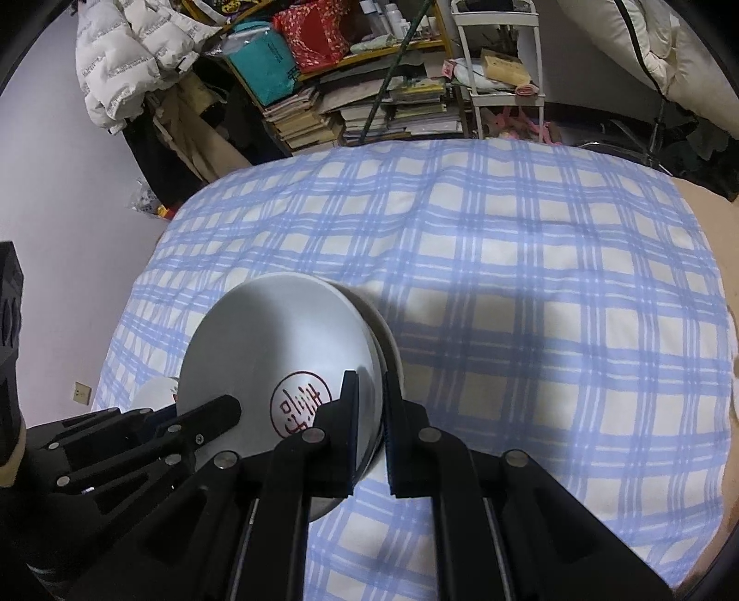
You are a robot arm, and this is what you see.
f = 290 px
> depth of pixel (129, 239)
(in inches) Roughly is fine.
approximately 35 in
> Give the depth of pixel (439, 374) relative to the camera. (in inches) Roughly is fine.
approximately 7 in
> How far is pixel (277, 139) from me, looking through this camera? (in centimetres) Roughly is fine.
approximately 93 cm
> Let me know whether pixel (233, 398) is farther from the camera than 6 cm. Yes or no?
yes
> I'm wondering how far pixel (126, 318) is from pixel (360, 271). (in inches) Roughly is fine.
approximately 19 in
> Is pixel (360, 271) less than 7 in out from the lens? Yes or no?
no
